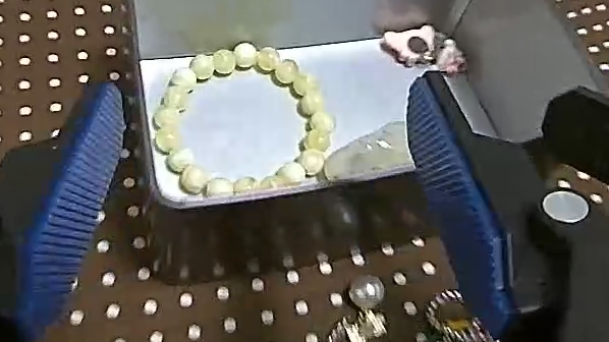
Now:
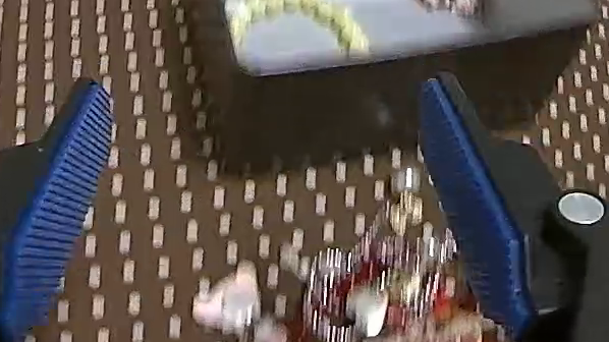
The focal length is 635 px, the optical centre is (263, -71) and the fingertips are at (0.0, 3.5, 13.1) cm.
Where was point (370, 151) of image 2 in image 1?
[327, 257]
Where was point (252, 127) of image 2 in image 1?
[191, 223]
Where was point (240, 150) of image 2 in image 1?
[177, 249]
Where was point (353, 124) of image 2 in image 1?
[310, 224]
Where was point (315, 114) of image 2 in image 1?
[265, 210]
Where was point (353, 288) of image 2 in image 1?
out of view
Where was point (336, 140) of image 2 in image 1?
[288, 243]
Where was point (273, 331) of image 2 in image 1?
out of view
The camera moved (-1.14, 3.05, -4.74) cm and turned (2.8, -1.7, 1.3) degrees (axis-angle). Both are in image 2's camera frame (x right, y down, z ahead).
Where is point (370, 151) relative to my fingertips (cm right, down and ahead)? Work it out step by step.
Match in image 1: (327, 257)
Lens distortion: too large to triangulate
Depth by eye ≈ 22.5 cm
Right of the camera ≈ 4.0 cm
Down from the camera ≈ 8.3 cm
Offset = (right, down, depth) - fingertips = (4.0, 8.3, 22.5) - (0.0, 3.5, 13.1) = (4.0, 4.8, 9.4) cm
Between the fingers? no
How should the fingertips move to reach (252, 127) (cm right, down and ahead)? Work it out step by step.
Match in image 1: (191, 223)
Lens distortion: too large to triangulate
Depth by eye ≈ 19.6 cm
Right of the camera ≈ -0.4 cm
Down from the camera ≈ 6.3 cm
Offset = (right, down, depth) - fingertips = (-0.4, 6.3, 19.6) - (0.0, 3.5, 13.1) = (-0.4, 2.8, 6.5) cm
Between the fingers? no
